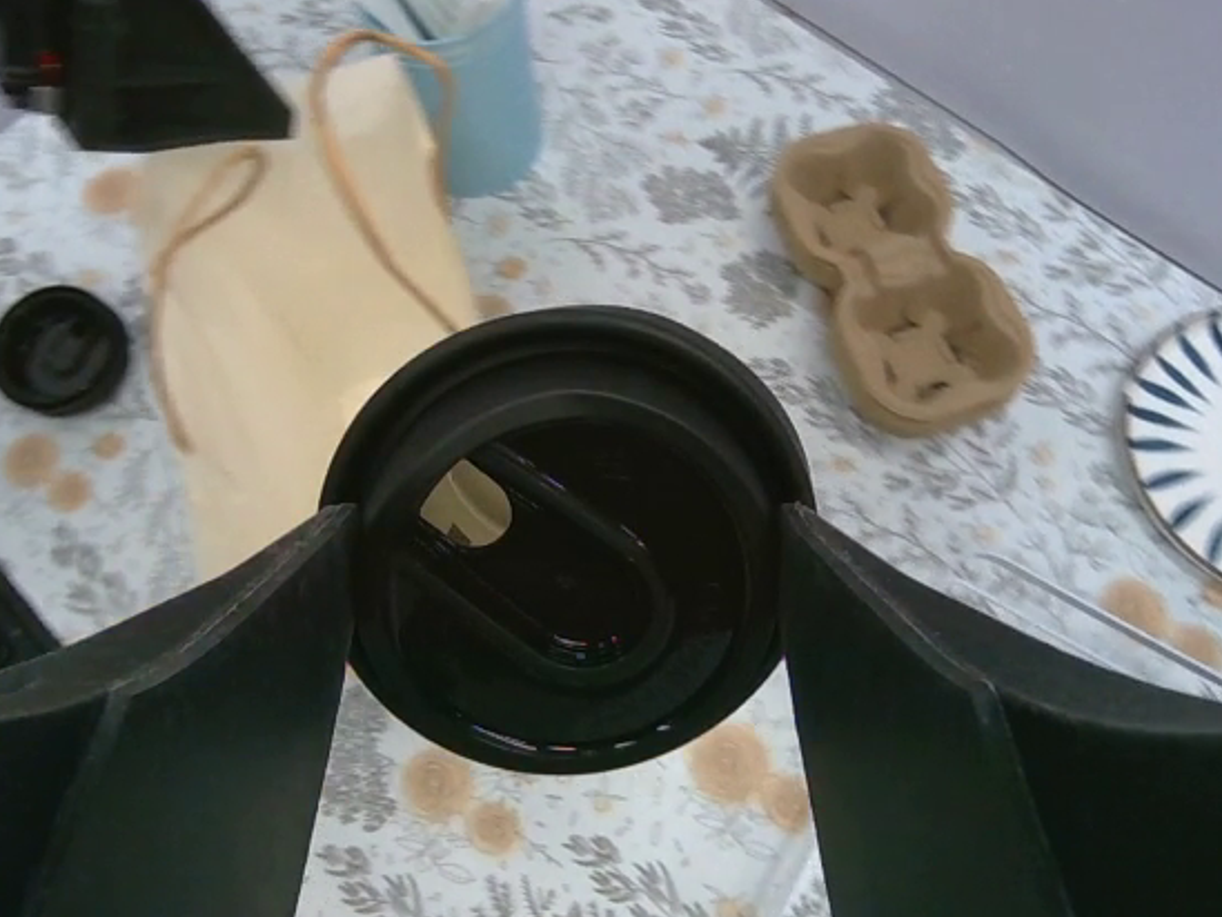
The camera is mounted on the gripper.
the lid or the striped plate nearer to camera lid
Quick check: width of the lid? (in centimetres) 7.5
